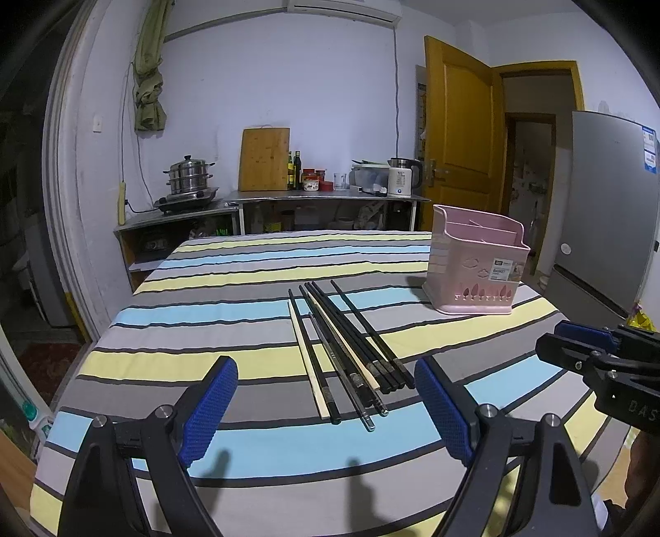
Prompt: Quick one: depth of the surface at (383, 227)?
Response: 176.3 cm.

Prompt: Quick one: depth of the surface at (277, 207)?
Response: 153.2 cm.

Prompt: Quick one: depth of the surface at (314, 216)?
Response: 161.1 cm.

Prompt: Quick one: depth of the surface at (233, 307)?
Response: 33.1 cm.

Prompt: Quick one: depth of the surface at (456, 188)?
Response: 149.7 cm.

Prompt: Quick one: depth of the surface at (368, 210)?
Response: 164.4 cm.

